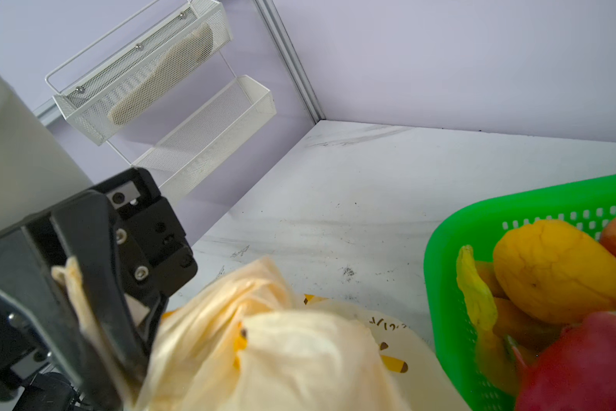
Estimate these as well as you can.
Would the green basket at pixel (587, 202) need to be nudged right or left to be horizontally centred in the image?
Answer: left
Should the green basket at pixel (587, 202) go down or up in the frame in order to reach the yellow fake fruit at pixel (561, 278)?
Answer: down
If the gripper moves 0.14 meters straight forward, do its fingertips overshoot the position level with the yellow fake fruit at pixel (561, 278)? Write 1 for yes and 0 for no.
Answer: 1
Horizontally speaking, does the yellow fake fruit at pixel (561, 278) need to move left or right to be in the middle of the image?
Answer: left
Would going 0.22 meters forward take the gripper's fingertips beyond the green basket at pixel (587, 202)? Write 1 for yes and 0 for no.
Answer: 1
